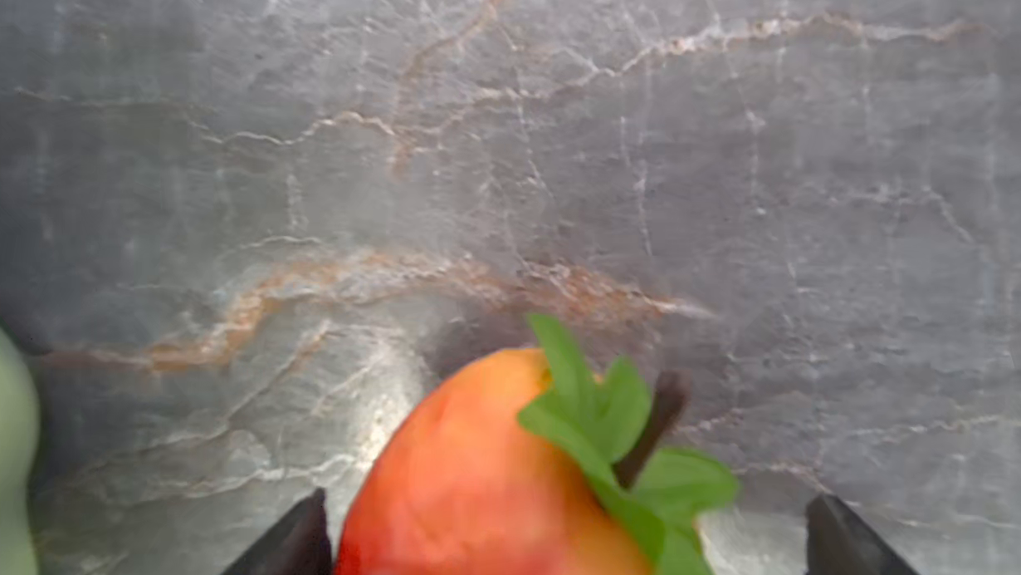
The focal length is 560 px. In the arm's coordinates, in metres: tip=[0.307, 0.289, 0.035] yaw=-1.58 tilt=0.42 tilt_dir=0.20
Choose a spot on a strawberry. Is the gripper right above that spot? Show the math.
Strawberry: pixel (502, 550)
Going straight down, the gripper lands at: (558, 531)
Gap right in the picture: about -0.005 m
Gap up in the picture: about 0.009 m (measured parallel to the ground, though from here the point appears below the landing spot)
Picture right, in the arm's axes = (cos(yaw), sin(yaw)) = (cos(-1.58), sin(-1.58)) = (-0.009, -1.000)
Picture up, in the arm's axes = (-sin(yaw), cos(yaw)) = (1.000, -0.009)
Move = gap right * picture right + gap up * picture up = -0.005 * (-0.009, -1.000) + 0.009 * (1.000, -0.009) = (0.009, 0.005) m
New position = tip + move = (0.307, 0.289) + (0.009, 0.005) = (0.316, 0.294) m
Length of the move = sqrt(0.009^2 + 0.005^2) = 0.010 m
Lined up (within 0.02 m)? 0.010 < 0.02, so yes
